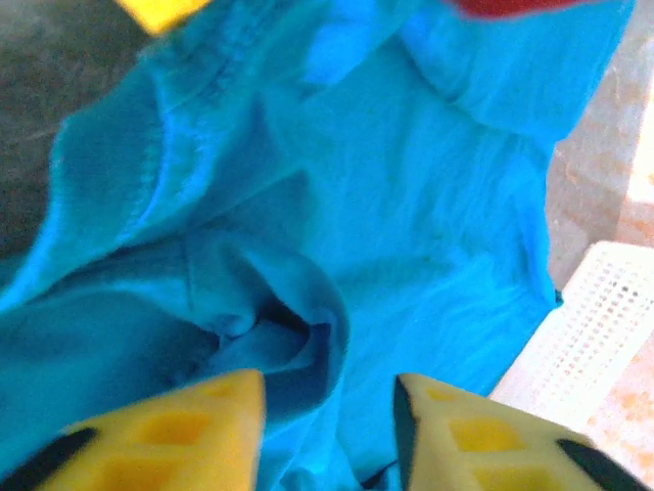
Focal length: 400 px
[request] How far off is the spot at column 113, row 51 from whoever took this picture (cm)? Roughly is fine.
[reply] Looks like 9 centimeters.
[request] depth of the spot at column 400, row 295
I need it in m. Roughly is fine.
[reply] Somewhere near 0.22 meters.
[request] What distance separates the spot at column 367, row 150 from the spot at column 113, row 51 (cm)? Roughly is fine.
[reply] Approximately 10 centimeters.
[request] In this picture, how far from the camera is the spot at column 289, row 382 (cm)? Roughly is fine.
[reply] Close to 12 centimeters.
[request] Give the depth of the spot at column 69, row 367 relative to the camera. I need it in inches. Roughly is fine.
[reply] It's roughly 4 inches from the lens.
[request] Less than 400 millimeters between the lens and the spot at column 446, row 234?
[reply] yes
